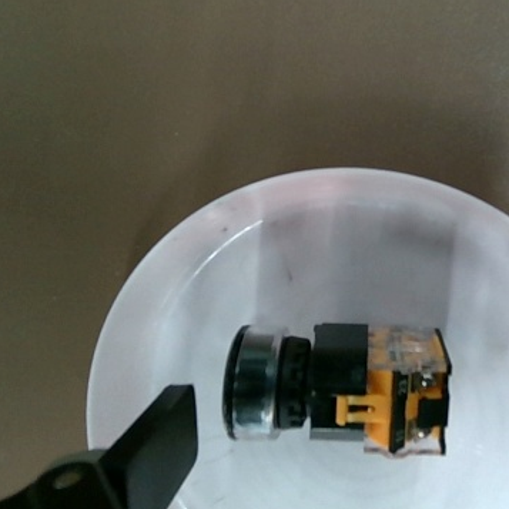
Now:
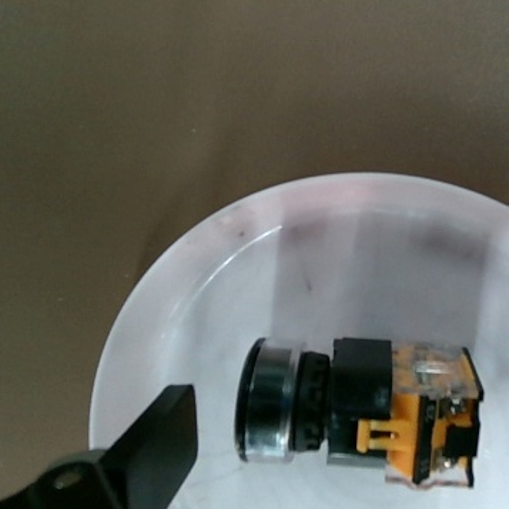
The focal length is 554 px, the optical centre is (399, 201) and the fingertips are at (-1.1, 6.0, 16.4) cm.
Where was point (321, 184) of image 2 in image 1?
[298, 180]
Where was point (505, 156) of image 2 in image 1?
[468, 148]
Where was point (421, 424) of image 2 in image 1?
[395, 397]
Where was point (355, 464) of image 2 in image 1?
[336, 437]
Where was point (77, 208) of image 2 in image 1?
[68, 210]
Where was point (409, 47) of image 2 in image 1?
[377, 50]
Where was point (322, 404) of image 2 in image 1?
[304, 383]
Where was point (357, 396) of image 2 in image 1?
[335, 374]
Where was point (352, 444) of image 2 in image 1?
[332, 418]
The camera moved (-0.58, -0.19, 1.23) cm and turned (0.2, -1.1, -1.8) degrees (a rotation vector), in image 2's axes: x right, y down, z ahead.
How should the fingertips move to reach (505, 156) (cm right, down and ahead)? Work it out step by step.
Same point in image 1: (468, 148)
Lens distortion: small
With the camera's turn undone = (468, 148) rotated by (-0.2, 1.1, 1.8) degrees = (480, 152)
Disparity in x = 480 - 505 = -25 px
Pixels from centre = 480 - 399 = 81 px
Depth = (focal length × move right - pixels from centre × move ahead) / disparity = (554 × (-0.58) - 81 × 1.23) / (-25) = (-321.32 - 99.63) / (-25) = -420.95 / (-25) = 16.8 cm
Right of the camera = (x - centre x) × depth / focal length = (505 - 399) × 16.8 / 554 = 3.2 cm
Down from the camera = (y - centre y) × depth / focal length = (156 - 201) × 16.8 / 554 = -1.4 cm
Offset = (right, down, depth) - fingertips = (3.2, -1.4, 16.8) - (-1.1, 6.0, 16.4) = (4.3, -7.4, 0.4) cm
Would closing now pinch that exact spot? no
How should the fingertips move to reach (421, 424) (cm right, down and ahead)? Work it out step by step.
Same point in image 1: (395, 397)
Lens distortion: small
With the camera's turn undone = (395, 397) rotated by (-0.2, 1.1, 1.8) degrees = (399, 399)
Disparity in y = 399 - 424 = -25 px
Pixels from centre = 399 - 201 = 198 px
Depth = (focal length × move down - pixels from centre × move ahead) / disparity = (554 × (-0.19) - 198 × 1.23) / (-25) = (-105.26 - 243.54) / (-25) = -348.8 / (-25) = 14.0 cm
Right of the camera = (x - centre x) × depth / focal length = (421 - 399) × 14.0 / 554 = 0.6 cm
Down from the camera = (y - centre y) × depth / focal length = (424 - 201) × 14.0 / 554 = 5.6 cm
Offset = (right, down, depth) - fingertips = (0.6, 5.6, 14.0) - (-1.1, 6.0, 16.4) = (1.7, -0.4, -2.4) cm
Would closing now pinch that exact spot? yes
